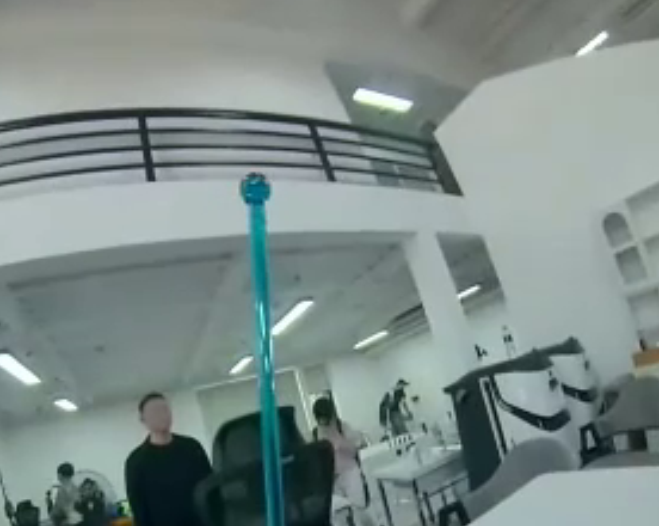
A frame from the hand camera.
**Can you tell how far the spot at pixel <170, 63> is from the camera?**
3.20 metres

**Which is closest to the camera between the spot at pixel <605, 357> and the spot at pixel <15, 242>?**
The spot at pixel <15, 242>

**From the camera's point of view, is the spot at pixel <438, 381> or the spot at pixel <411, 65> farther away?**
The spot at pixel <438, 381>

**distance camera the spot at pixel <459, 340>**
2.83 metres

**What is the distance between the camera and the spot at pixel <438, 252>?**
3.22 metres

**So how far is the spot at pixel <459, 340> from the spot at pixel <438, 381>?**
3.46 metres

